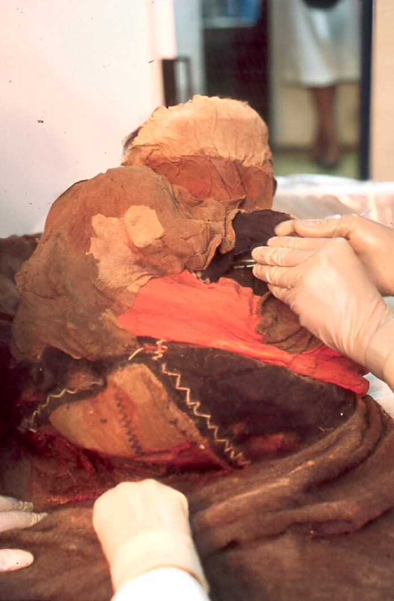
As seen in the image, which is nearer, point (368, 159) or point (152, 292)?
point (152, 292)

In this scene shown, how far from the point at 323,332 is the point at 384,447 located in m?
0.25

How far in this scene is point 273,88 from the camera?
1.29 meters

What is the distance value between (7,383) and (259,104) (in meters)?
0.68

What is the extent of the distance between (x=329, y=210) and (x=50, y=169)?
92 cm

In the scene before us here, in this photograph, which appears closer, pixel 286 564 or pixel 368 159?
pixel 286 564

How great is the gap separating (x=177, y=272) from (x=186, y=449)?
26 centimetres

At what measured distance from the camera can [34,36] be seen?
1.12 metres

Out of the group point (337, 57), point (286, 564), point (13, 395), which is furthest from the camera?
point (337, 57)

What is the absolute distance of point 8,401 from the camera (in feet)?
3.41

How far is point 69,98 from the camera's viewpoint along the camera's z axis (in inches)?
45.9

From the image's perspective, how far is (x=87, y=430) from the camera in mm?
975

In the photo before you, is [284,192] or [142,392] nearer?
[142,392]

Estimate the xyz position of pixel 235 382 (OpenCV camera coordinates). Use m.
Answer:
(0.06, 0.12, 0.96)

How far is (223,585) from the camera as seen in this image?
82 cm

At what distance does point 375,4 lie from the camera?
4.20ft

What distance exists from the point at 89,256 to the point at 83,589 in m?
0.43

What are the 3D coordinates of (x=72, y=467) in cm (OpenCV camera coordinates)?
(-19, 26, 103)

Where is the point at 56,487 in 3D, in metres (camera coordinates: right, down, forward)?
(-0.21, 0.29, 1.02)

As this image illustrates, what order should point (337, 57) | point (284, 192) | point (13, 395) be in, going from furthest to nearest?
1. point (284, 192)
2. point (337, 57)
3. point (13, 395)

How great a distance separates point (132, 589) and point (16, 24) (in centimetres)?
89

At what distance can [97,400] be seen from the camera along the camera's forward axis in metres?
0.96

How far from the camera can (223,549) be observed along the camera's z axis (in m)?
0.87
